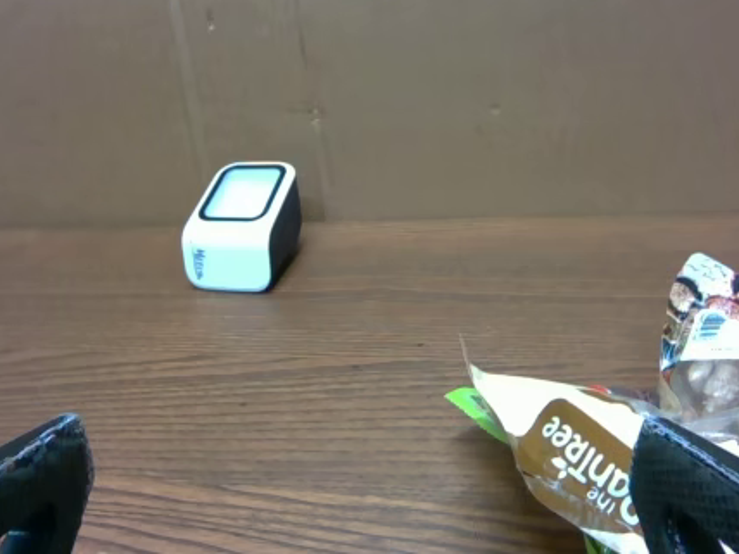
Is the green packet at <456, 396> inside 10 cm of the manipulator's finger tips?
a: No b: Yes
a
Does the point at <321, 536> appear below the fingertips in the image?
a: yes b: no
a
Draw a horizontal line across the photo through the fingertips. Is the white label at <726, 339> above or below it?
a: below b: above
b
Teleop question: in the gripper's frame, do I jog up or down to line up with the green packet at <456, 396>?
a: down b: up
a
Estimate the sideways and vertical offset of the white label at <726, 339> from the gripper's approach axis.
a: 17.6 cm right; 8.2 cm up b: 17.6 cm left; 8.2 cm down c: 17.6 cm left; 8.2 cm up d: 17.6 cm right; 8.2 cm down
d
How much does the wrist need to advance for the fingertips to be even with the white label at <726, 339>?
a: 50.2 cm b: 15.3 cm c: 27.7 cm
b
